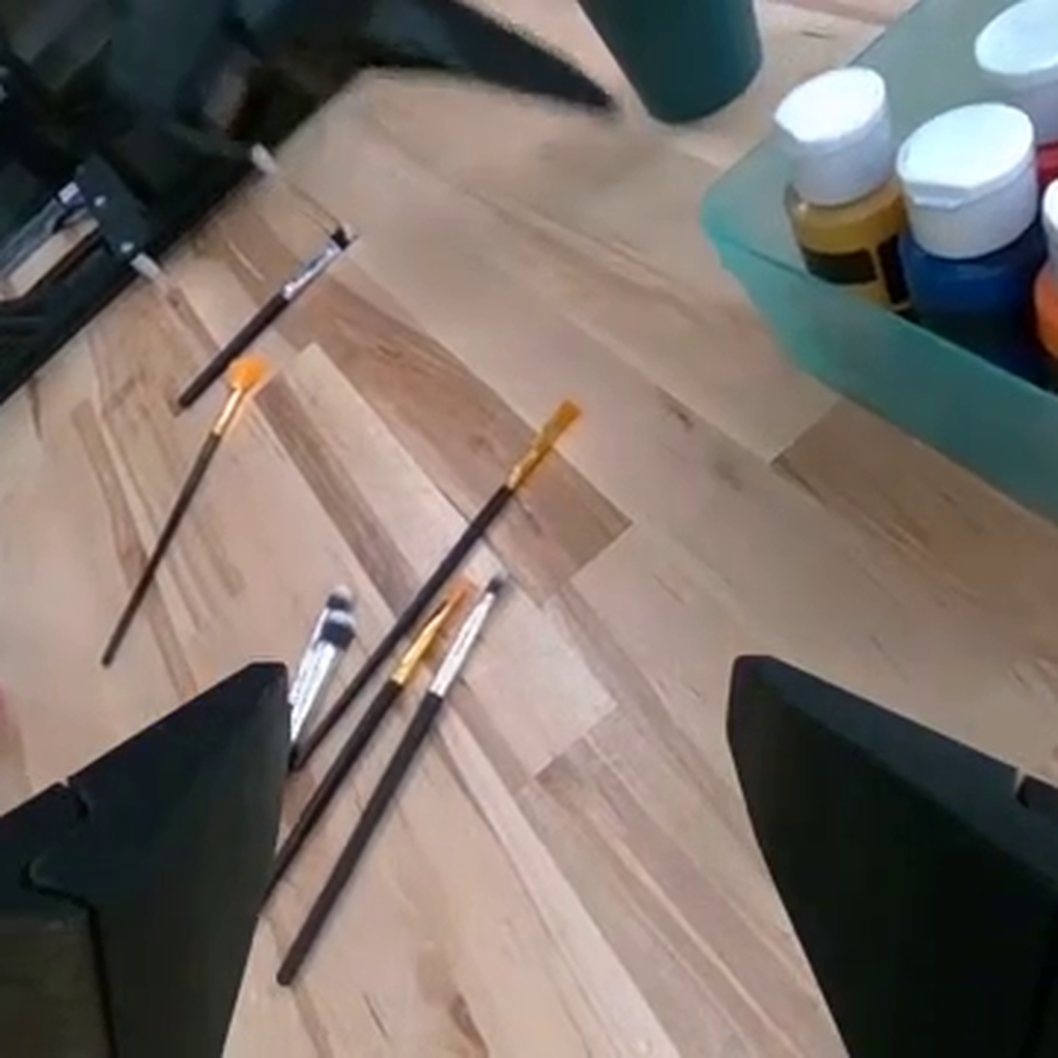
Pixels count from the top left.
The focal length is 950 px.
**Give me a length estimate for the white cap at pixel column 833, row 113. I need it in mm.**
about 35 mm

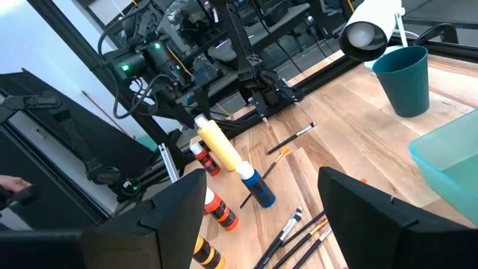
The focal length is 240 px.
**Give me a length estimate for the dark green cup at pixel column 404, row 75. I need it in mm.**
about 123 mm

